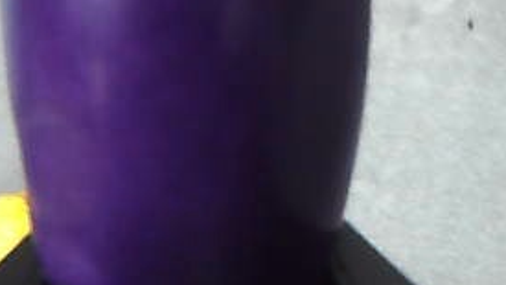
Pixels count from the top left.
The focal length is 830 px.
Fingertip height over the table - 213 millimetres
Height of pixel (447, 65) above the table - 0 millimetres
